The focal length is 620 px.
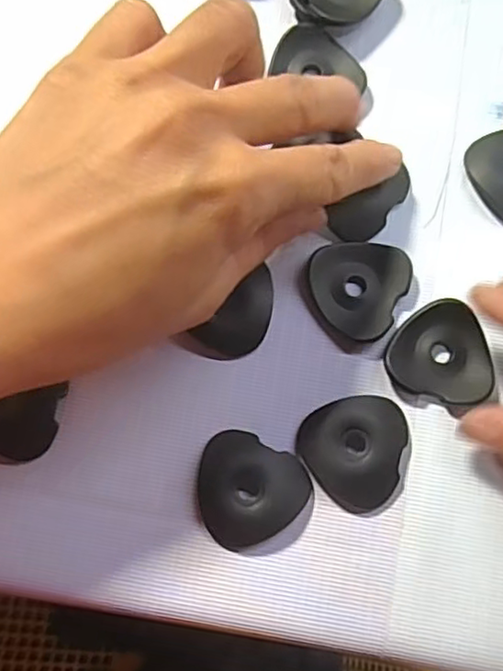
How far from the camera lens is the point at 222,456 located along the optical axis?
0.20 m

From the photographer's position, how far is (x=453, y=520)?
0.20 metres

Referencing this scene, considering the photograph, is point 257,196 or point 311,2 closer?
point 257,196

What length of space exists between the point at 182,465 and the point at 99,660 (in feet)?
0.85

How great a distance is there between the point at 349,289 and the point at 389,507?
0.07 m

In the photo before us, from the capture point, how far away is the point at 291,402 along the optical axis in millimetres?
209

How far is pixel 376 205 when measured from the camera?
0.727 feet

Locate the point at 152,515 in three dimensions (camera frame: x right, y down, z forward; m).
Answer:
(-0.032, 0.058, 0.199)

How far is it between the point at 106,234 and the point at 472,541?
0.15 m

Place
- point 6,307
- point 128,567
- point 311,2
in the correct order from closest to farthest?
point 6,307, point 128,567, point 311,2

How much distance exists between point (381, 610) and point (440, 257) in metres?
0.12

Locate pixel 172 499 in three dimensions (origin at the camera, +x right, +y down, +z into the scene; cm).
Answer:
(-2.6, 5.3, 20.1)

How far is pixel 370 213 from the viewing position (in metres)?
0.22

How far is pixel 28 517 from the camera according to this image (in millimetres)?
198

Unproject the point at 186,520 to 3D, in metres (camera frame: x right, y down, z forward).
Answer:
(-0.021, 0.060, 0.199)

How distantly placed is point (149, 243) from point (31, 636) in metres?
0.34

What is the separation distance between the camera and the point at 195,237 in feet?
0.50

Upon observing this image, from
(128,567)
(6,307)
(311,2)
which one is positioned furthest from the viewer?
(311,2)

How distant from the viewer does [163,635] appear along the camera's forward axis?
0.40 m

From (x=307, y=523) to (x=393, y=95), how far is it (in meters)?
0.16

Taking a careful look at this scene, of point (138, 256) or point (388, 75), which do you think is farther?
point (388, 75)

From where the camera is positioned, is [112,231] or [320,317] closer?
[112,231]

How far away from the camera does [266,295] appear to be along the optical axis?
212 millimetres
